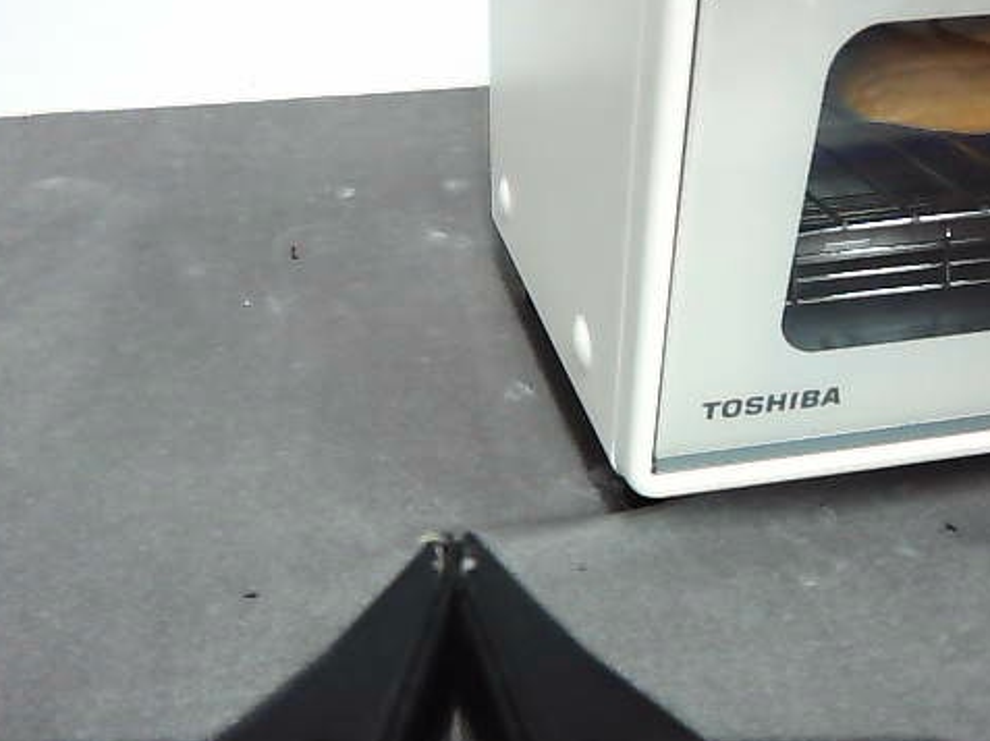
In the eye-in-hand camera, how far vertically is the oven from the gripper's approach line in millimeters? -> 51 mm up
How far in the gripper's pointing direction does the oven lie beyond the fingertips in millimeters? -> 116 mm
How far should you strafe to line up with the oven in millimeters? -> 76 mm to the right
